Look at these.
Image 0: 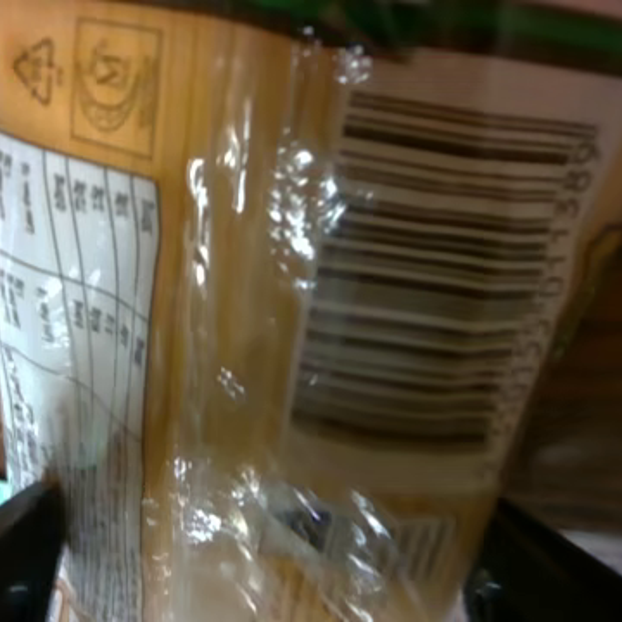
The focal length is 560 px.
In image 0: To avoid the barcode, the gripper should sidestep left.
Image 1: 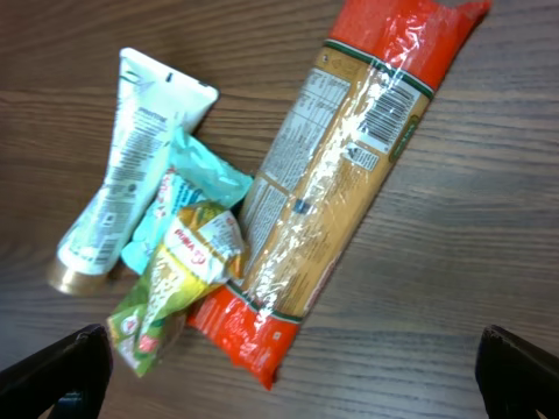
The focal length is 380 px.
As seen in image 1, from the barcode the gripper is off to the left.
